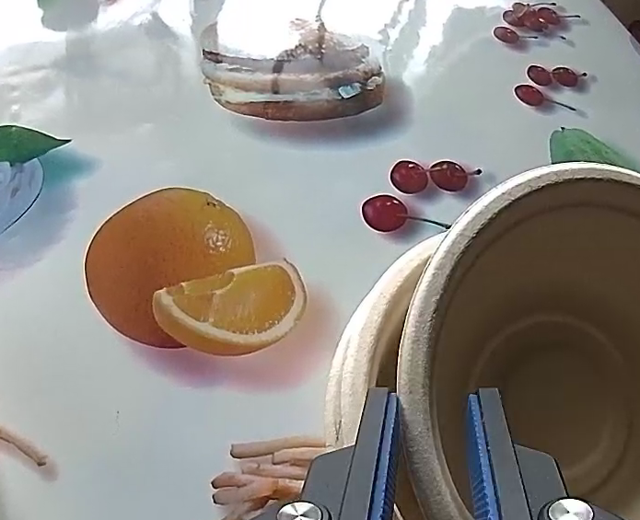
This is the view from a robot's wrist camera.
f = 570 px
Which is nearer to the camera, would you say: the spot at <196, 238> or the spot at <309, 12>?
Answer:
The spot at <196, 238>, it seems.
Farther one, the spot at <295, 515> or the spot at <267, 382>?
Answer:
Probably the spot at <267, 382>.
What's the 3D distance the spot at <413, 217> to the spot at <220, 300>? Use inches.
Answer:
It's about 3.6 in.
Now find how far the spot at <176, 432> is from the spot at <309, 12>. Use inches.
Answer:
Around 9.2 in, point to point.
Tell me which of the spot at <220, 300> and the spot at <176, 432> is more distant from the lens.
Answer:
The spot at <220, 300> is the more distant one.
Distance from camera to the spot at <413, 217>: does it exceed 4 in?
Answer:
Yes
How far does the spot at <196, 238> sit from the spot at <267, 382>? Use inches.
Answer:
My estimate is 2.4 in.
